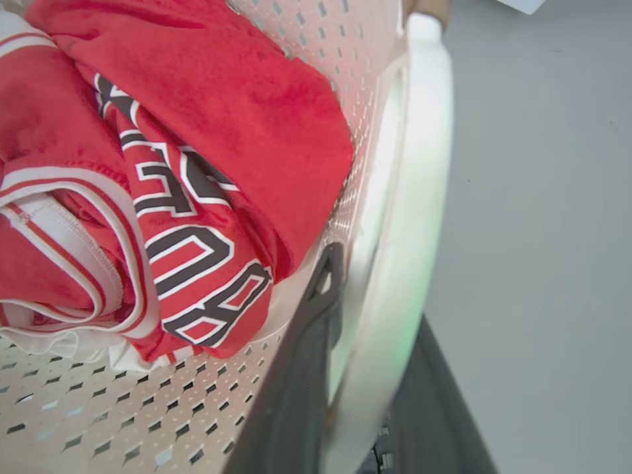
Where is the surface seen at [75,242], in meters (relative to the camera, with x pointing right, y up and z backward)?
(-0.124, -0.003, -0.180)

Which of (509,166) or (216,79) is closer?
(216,79)

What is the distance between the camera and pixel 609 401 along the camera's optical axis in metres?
0.334

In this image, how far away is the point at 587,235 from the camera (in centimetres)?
38.2

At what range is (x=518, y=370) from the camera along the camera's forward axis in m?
0.359

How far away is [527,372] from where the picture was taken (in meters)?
0.357

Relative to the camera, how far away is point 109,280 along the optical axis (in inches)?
7.31

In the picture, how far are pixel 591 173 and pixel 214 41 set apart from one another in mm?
460

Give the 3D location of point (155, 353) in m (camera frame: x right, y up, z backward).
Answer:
(-0.091, -0.067, -0.195)

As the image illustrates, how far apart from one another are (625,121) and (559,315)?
26.9cm

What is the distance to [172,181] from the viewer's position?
0.161m

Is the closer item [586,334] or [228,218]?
[228,218]

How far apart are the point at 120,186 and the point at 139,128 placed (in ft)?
0.109

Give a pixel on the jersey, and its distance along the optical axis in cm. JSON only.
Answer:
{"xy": [130, 165], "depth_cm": 15.9}

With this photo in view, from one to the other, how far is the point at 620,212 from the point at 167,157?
516mm

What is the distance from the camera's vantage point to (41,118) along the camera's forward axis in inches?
6.76

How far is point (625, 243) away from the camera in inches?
14.81
